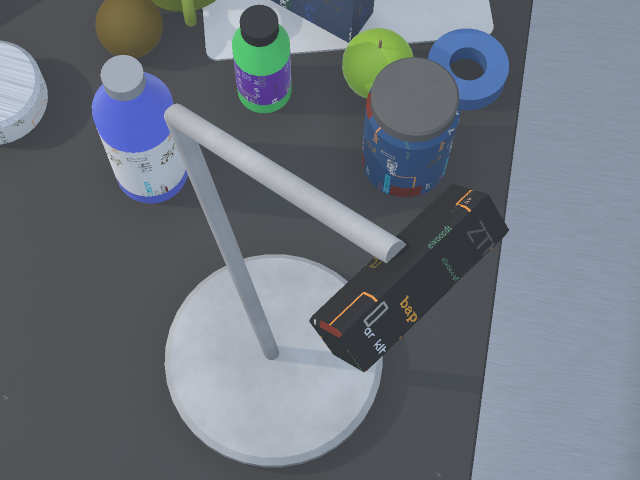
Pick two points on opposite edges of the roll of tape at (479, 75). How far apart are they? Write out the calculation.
Real size ≈ 7.1 cm
Opposite edges: (452, 31), (495, 99)
Size in pixels = √((495 - 452)² + (99 - 31)²) = 80 px
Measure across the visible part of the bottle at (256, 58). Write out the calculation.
Real size ≈ 4.5 cm
Opposite edges: (234, 60), (290, 57)
Size in pixels = √((290 - 234)² + (60 - 57)²) = 56 px
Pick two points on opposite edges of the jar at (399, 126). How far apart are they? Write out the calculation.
Real size ≈ 6.9 cm
Opposite edges: (364, 123), (455, 131)
Size in pixels = √((455 - 364)² + (131 - 123)²) = 91 px
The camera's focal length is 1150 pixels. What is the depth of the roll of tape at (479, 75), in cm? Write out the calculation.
Depth = focal length · real size / size in pixels = 1150 · 7.1 / 80 = 102.1 cm
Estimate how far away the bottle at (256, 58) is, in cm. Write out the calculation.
Depth = focal length · real size / size in pixels = 1150 · 4.5 / 56 = 92.4 cm
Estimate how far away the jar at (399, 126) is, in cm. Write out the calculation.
Depth = focal length · real size / size in pixels = 1150 · 6.9 / 91 = 87.2 cm
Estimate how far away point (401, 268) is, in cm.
47.8
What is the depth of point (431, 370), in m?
0.905
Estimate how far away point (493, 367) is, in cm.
159.4
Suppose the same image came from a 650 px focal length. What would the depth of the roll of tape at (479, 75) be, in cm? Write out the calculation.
Depth = focal length · real size / size in pixels = 650 · 7.1 / 80 = 57.7 cm
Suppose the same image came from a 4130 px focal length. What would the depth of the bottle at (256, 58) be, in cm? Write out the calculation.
Depth = focal length · real size / size in pixels = 4130 · 4.5 / 56 = 331.9 cm
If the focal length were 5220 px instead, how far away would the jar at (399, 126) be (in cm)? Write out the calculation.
Depth = focal length · real size / size in pixels = 5220 · 6.9 / 91 = 395.8 cm
